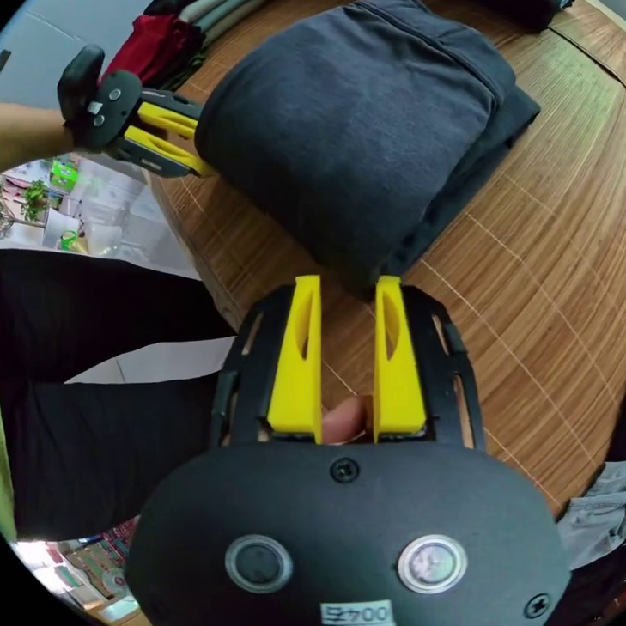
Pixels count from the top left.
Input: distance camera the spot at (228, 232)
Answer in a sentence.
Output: I'd say 29.2 cm.
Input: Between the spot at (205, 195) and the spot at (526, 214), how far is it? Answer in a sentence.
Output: I get 41.0 cm.
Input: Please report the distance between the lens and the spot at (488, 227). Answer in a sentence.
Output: Its depth is about 18.5 cm.
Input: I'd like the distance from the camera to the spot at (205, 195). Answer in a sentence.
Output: I'd say 30.9 cm.
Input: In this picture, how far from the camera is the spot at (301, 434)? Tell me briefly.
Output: Maybe 6.6 cm.
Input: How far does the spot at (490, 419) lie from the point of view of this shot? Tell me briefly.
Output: Maybe 19.1 cm.
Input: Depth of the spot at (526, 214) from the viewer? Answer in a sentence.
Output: That's 16.8 cm.
